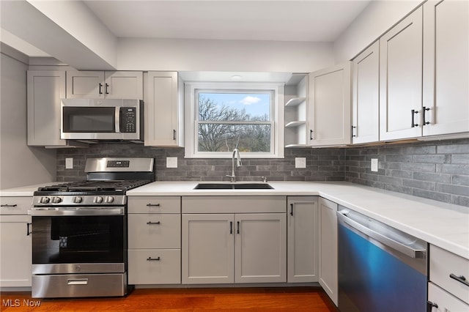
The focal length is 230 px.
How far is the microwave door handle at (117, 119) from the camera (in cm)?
230.9
